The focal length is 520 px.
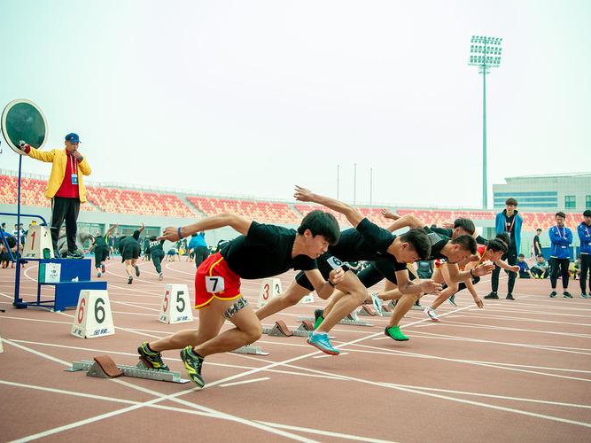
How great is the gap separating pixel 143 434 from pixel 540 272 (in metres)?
25.7

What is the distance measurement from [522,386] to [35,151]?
8.23m

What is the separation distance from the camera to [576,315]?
10.5 meters

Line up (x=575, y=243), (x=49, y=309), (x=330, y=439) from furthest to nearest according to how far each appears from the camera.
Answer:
(x=575, y=243)
(x=49, y=309)
(x=330, y=439)

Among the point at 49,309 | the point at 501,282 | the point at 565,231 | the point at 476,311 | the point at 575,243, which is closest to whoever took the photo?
the point at 49,309

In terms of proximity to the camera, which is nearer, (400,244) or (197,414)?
(197,414)

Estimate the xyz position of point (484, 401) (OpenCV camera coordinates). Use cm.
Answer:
(152, 145, 419)

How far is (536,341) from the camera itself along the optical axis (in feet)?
24.4

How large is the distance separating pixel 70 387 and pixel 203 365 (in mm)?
1426

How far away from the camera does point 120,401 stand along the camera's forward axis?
3872 millimetres

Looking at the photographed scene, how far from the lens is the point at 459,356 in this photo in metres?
6.16

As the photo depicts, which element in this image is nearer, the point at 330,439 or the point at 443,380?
the point at 330,439

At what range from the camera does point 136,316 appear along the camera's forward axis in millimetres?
8867

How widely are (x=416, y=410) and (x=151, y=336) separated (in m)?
4.21

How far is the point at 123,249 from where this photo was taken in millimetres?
17261

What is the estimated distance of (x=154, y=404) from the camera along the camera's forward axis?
12.6 feet

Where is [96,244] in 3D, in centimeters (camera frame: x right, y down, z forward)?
(-759, 90, 1959)

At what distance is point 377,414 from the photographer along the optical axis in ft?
12.4

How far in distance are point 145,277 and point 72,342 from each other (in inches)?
554

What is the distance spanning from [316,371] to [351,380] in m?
0.47

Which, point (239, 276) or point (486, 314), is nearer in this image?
point (239, 276)

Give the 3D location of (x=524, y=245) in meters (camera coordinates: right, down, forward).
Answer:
(22.00, 2.34, 49.98)

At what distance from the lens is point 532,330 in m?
8.55
